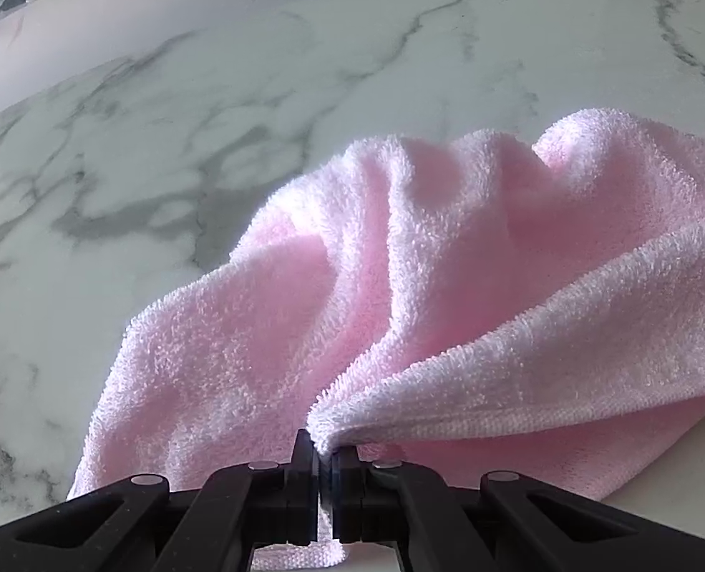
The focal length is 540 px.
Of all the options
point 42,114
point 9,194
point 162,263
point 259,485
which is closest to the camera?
point 259,485

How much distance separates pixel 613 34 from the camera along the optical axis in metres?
0.348

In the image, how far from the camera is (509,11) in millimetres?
383

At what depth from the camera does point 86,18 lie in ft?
3.870

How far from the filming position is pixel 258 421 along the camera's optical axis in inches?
6.02

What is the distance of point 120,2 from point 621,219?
1.420 meters

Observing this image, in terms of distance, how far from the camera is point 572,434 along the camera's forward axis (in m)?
0.152

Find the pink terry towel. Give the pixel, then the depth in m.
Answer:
(460, 282), 0.154 m

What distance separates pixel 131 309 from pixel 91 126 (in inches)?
8.10

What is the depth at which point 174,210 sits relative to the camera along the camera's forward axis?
28.6cm

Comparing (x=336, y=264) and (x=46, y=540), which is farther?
(x=336, y=264)

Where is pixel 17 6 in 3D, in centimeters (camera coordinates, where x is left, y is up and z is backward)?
(90.6, 79.2, -111.3)

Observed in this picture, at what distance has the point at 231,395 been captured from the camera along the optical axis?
154 millimetres

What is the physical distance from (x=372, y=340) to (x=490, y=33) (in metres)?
0.310

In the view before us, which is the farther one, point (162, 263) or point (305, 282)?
point (162, 263)

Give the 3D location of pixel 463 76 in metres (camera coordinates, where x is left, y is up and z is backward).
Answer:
(-0.073, 0.137, -0.327)

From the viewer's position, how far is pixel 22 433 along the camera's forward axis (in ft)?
0.694

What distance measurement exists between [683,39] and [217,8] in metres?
1.251
